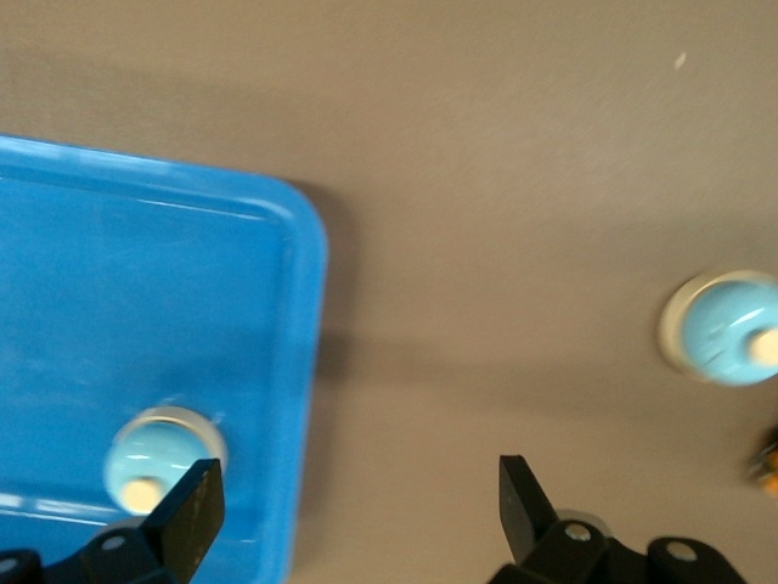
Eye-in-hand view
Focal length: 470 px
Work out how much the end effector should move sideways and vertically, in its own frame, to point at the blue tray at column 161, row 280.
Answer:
left by 120 millimeters, up by 55 millimeters
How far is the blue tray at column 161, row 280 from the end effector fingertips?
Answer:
173 millimeters
